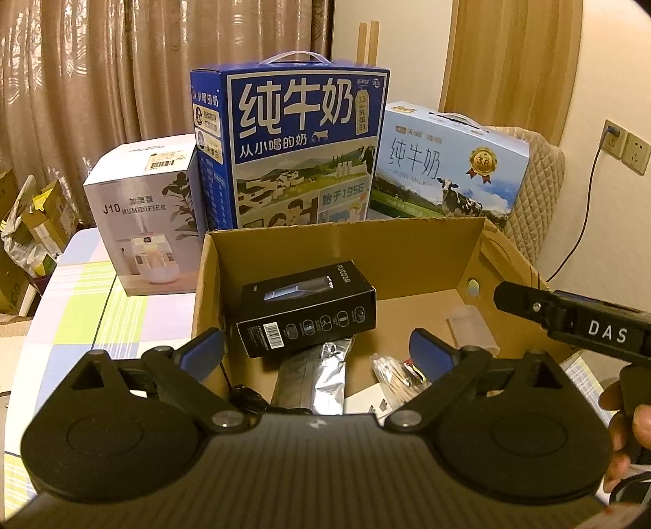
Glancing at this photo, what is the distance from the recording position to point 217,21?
0.910m

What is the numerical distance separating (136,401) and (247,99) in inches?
10.19

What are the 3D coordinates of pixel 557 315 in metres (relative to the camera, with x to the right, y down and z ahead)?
(0.124, 0.030, 0.119)

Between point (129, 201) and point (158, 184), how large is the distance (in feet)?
0.140

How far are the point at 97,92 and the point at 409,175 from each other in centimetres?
131.9

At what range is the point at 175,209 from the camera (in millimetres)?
307

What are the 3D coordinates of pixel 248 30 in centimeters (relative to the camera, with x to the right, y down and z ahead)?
(-27.8, -91.6, 94.6)

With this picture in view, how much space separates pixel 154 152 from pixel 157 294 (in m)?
0.193

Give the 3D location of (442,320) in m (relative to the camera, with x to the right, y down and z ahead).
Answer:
(0.167, 0.084, 0.380)

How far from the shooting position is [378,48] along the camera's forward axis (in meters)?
0.706

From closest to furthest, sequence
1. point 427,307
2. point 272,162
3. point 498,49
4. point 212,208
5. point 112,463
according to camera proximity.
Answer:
1. point 112,463
2. point 272,162
3. point 212,208
4. point 427,307
5. point 498,49

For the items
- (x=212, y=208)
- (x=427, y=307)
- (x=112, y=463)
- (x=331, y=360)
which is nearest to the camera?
(x=112, y=463)

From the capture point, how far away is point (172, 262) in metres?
0.351

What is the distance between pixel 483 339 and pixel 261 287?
28.5 cm

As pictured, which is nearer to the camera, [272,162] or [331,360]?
[331,360]

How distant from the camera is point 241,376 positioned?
0.302m

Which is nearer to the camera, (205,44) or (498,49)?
(498,49)

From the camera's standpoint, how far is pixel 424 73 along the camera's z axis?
21.71 inches

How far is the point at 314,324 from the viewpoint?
0.273m

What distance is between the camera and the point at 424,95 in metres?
0.574

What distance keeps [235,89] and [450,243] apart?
0.978 ft

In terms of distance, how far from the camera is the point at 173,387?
7.0 cm

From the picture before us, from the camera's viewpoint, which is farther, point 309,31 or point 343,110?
point 309,31
